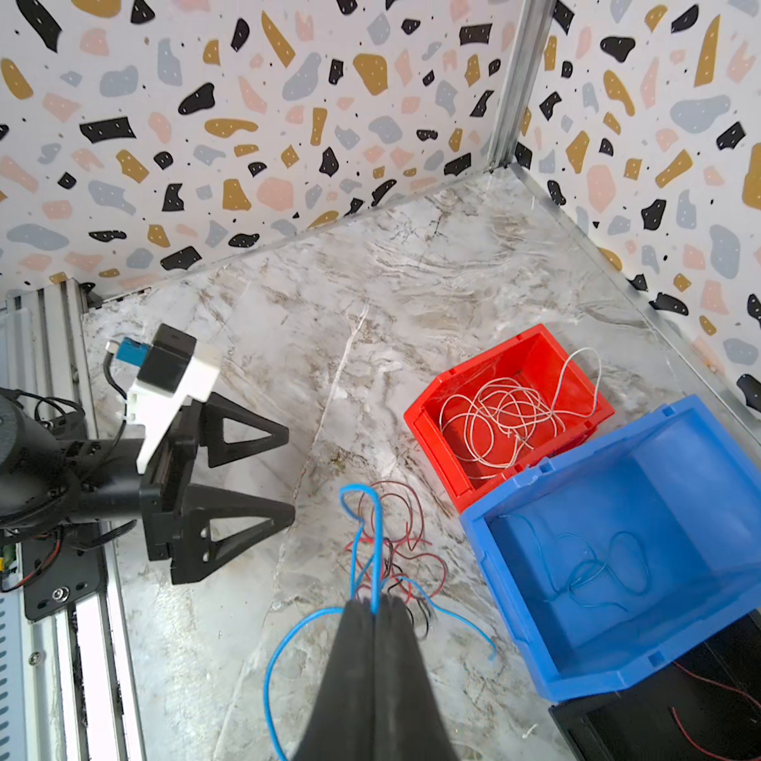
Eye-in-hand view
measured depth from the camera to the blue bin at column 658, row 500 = 18.4 inches
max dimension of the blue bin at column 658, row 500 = 9.8 inches
